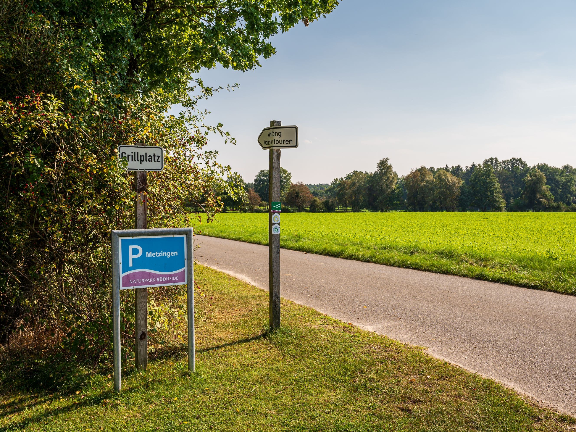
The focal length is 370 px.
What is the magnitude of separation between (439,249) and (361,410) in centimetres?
998

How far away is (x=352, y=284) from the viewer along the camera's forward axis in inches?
350

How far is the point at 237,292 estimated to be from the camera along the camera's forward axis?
809cm

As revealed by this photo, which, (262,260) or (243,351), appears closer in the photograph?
(243,351)

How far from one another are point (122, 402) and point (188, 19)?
21.7 feet

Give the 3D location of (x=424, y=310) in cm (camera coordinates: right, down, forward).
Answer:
(247, 171, 660)

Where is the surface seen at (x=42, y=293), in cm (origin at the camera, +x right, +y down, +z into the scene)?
(-290, 92, 450)

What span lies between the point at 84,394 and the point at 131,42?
4998 millimetres

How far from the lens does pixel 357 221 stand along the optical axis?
40845mm

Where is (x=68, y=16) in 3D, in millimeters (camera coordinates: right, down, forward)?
(-3175, -2890, 5488)

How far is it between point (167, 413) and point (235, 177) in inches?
127

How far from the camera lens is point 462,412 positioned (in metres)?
3.37

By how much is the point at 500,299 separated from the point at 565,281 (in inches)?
90.9

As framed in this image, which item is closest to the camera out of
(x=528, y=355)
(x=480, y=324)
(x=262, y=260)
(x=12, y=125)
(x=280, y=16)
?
(x=12, y=125)

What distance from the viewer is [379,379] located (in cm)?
403

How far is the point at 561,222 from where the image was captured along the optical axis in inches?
1449

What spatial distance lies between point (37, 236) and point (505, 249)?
1454cm

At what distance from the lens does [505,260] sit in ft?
34.1

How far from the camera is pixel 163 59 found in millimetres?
6986

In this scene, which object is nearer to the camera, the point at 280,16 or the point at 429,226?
the point at 280,16

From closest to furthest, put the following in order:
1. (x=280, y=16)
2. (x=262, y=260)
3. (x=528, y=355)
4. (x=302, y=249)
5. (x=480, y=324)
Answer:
(x=528, y=355), (x=480, y=324), (x=280, y=16), (x=262, y=260), (x=302, y=249)

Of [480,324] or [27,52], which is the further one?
[480,324]

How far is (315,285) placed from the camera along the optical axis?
29.0 feet
